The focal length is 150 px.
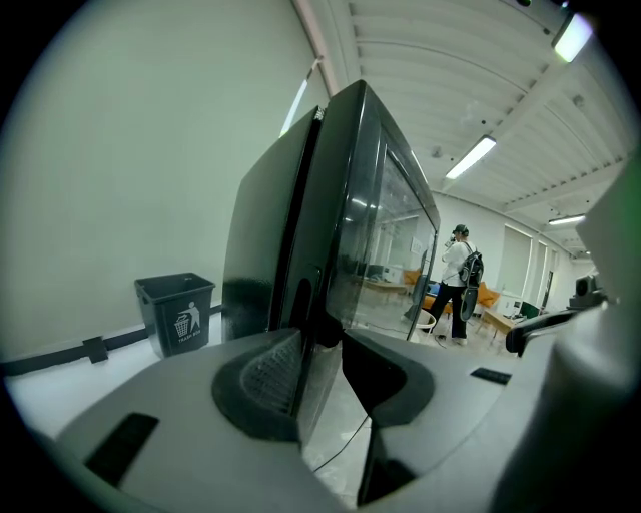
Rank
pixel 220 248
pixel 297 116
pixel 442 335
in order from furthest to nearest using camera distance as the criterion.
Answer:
pixel 442 335
pixel 297 116
pixel 220 248

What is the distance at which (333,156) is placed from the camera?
0.325 ft

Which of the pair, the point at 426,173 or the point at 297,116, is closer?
the point at 297,116

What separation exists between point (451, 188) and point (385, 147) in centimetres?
421.1

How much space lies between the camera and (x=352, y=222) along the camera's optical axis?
0.326ft

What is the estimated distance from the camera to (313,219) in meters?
0.104

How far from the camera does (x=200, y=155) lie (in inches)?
17.85

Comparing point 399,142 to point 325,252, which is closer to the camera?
point 325,252

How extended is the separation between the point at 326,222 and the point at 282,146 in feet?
0.374

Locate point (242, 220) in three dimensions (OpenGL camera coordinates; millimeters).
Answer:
(-123, 51, -214)

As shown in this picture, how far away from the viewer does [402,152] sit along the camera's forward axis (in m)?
0.123

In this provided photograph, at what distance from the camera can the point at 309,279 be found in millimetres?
102

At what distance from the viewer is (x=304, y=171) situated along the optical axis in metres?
0.115

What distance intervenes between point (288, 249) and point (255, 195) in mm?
111

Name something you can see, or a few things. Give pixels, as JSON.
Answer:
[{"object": "person", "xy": [461, 286]}]

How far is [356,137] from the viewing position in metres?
0.092

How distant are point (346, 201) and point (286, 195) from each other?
0.183 ft

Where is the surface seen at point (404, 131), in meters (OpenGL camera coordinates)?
(1.267, 1.912, -1.811)
